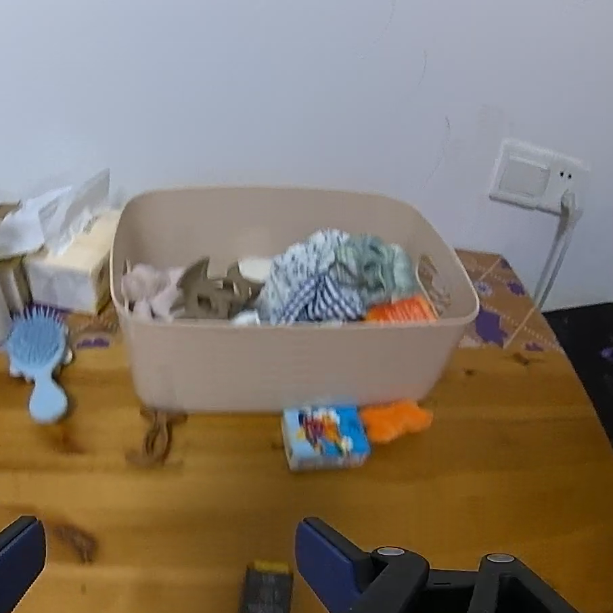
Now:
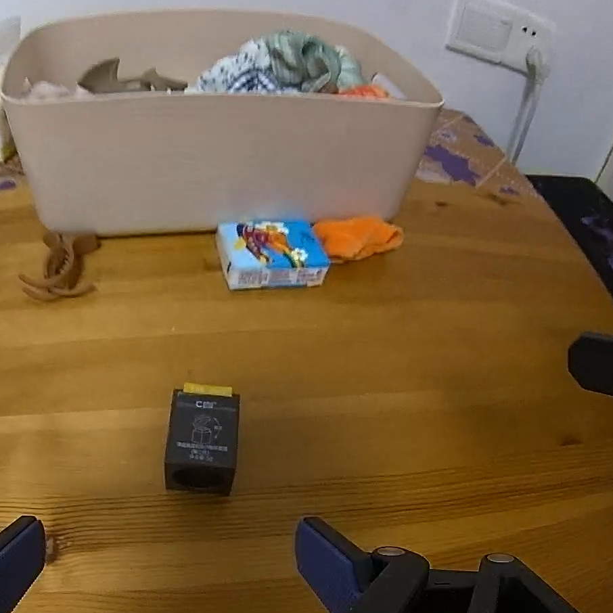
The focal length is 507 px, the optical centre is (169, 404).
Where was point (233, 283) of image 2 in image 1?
[293, 466]
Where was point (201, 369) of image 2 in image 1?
[266, 541]
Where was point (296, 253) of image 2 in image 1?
[344, 441]
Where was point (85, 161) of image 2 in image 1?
[183, 364]
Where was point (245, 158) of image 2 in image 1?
[311, 367]
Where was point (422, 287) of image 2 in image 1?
[444, 461]
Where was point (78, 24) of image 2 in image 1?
[167, 196]
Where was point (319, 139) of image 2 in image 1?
[372, 353]
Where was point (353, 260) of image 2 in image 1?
[389, 445]
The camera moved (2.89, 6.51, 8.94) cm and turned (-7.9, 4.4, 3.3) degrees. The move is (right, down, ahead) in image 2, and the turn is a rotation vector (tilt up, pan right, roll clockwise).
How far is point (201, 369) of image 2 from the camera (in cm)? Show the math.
Match in image 1: (266, 541)
Lens distortion: small
With the camera's turn undone = (266, 541) rotated by (7.9, -4.4, -3.3) degrees = (230, 463)
Disparity in y = 463 - 369 = 94 px
Pixels from centre = 463 - 404 = 59 px
Depth = (focal length × move down - pixels from centre × move ahead) / disparity = (507 × 6.51 - 59 × 8.94) / 94 = (3300.57 - 527.46) / 94 = 2773.11 / 94 = 29.5 cm
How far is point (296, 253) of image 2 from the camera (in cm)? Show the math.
Match in image 1: (344, 441)
Lens distortion: too large to triangulate
Estimated depth ≈ 30.8 cm
